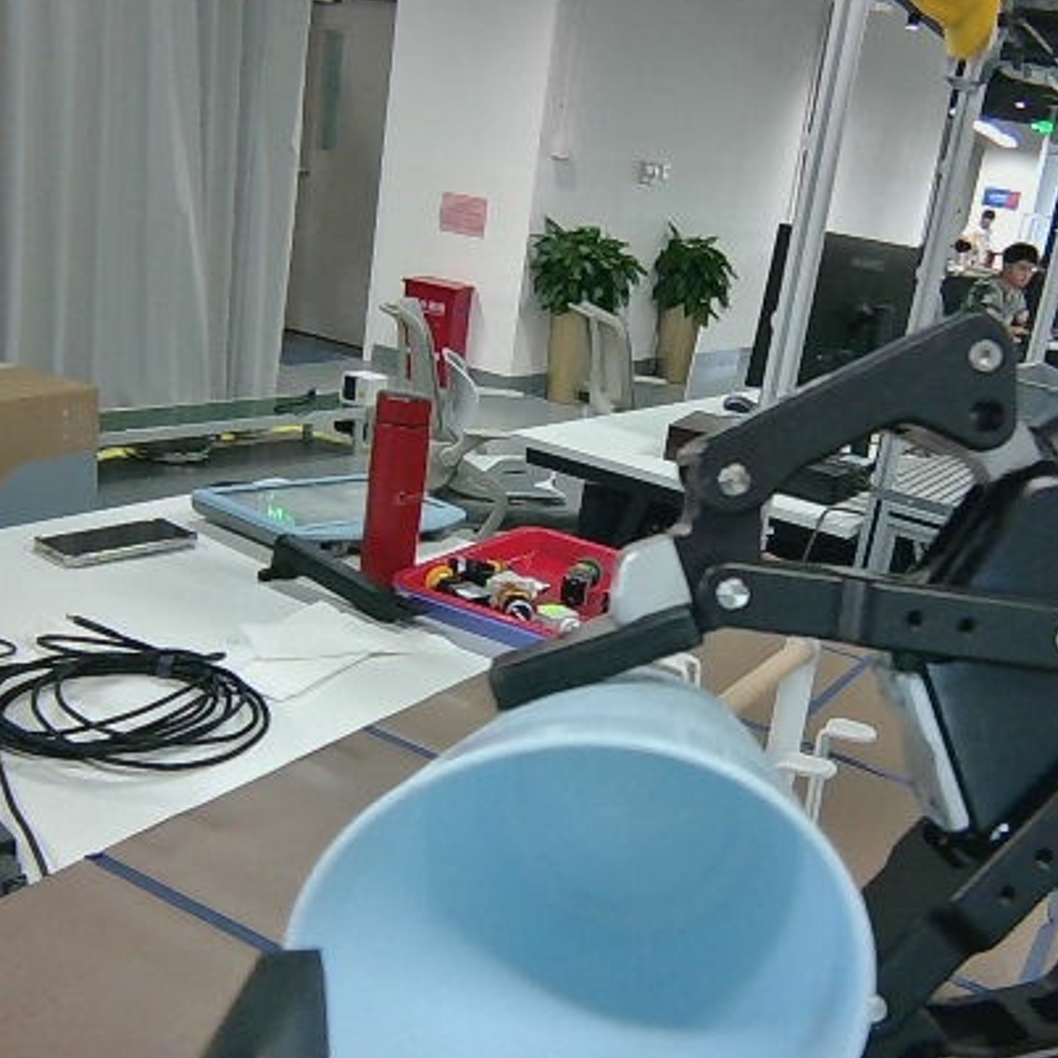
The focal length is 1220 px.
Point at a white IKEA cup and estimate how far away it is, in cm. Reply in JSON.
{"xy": [596, 938], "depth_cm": 21.5}
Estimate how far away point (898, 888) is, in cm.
23.9
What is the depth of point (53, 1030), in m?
0.56
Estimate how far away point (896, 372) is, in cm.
22.6
